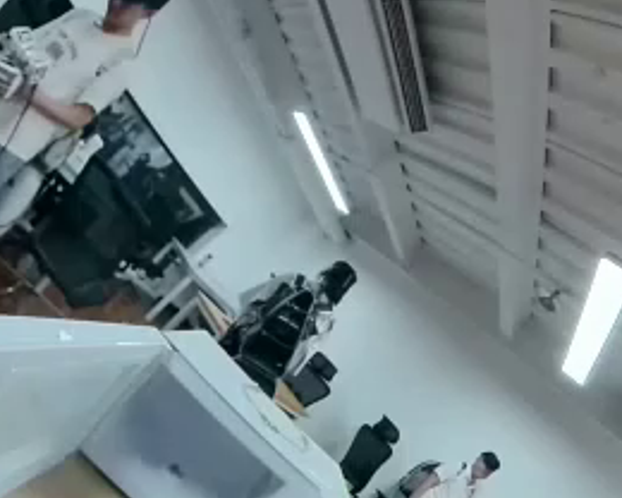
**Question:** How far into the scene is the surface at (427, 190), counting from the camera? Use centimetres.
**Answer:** About 371.5 cm.

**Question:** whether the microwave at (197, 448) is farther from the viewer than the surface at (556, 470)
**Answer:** nope

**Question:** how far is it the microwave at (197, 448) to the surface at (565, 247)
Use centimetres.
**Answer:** roughly 266.8 cm

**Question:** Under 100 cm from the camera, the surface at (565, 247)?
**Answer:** nope

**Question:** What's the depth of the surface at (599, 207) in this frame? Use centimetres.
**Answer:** About 188.0 cm from the camera.

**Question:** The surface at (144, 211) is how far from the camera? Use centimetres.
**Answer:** It's roughly 436.8 cm from the lens.

